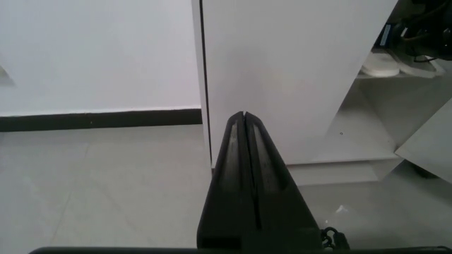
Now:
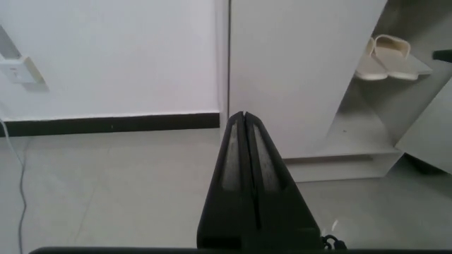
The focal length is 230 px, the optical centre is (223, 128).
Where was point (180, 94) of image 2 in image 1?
[162, 89]
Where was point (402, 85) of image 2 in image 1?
[412, 83]
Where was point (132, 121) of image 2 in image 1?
[111, 117]
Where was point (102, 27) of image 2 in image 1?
[64, 13]
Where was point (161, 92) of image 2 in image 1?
[140, 87]
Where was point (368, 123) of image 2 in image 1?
[368, 124]
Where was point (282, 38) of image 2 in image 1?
[266, 36]
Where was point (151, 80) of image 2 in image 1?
[128, 74]
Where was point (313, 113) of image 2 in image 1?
[305, 120]
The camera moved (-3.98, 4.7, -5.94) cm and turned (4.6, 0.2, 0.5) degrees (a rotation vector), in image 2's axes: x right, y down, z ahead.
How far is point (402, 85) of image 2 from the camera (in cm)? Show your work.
In image 1: (412, 83)
Lens distortion: too large to triangulate
Estimated depth ≈ 54.4 cm
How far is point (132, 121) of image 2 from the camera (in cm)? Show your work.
In image 1: (111, 117)
Lens distortion: small
Corrected for the turn = (111, 117) rotated by (-4.6, -0.2, -0.5) degrees = (110, 136)
Shift in x = 110 − 132 = -22 px
Pixels from centre = 110 − 223 = -113 px
Depth = (focal length × move right − pixels from centre × move ahead) / shift = (230 × (-3.98) − (-113) × (-5.94)) / (-22) = (-915.4 − 671.22) / (-22) = -1586.62 / (-22) = 72.1 cm
